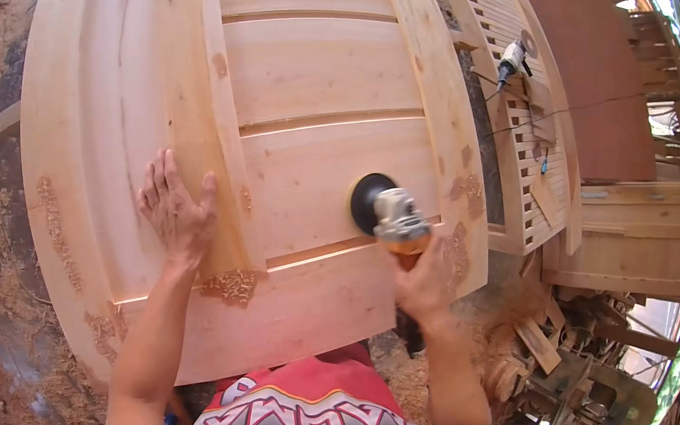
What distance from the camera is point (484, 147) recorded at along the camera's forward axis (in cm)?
191.9

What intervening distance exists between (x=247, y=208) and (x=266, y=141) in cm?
10.9

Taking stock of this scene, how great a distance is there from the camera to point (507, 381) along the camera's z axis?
5.926 ft

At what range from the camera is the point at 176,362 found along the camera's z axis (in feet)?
0.985

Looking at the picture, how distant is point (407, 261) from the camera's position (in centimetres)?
41.2

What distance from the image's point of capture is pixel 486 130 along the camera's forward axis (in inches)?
73.90

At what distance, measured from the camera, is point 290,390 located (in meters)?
0.352

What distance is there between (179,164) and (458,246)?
0.549 m

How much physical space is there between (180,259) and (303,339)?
9.82 inches

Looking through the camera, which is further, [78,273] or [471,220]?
[471,220]

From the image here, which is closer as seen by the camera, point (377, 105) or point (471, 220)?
point (377, 105)

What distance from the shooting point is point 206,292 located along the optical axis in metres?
0.401

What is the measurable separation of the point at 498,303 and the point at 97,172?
2508 mm

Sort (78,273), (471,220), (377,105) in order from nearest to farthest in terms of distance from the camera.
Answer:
(78,273) < (377,105) < (471,220)

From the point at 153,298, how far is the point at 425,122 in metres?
0.553

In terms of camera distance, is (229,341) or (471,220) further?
(471,220)

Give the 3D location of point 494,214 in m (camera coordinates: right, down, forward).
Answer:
(1.243, 0.002, 2.069)

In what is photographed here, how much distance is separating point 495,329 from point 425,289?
219.1 centimetres

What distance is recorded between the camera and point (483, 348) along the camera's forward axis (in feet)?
6.156

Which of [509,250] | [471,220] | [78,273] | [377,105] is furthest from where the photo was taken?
[509,250]

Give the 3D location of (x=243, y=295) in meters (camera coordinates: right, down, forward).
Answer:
(-0.150, 0.131, 0.420)

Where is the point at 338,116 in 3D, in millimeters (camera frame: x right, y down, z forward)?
(1, -163, 474)

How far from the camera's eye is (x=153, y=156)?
1.165 ft
